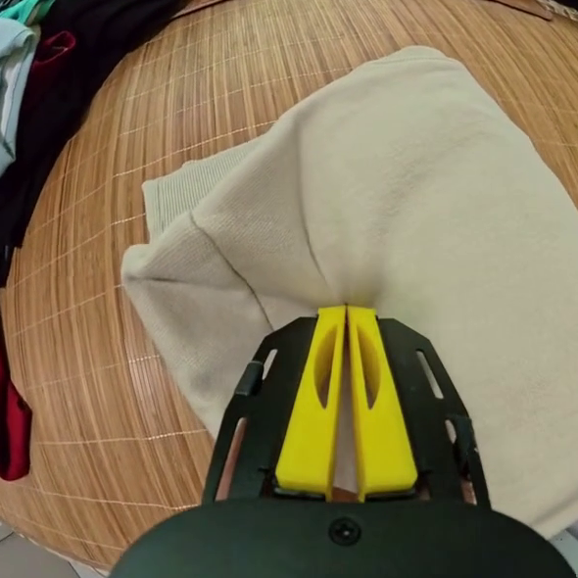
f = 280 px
Is the spot at (527, 178) nearer the camera than the spot at (228, 94) is?
yes

Is the spot at (439, 100) nearer the camera than the spot at (523, 125) is?
yes

Estimate how far from the lens the spot at (423, 209) is. Round it. Say it as you would aloud.
fifteen centimetres

At what distance from the camera does the spot at (450, 296) appear? Round it. Say it as you would aloud.
fourteen centimetres

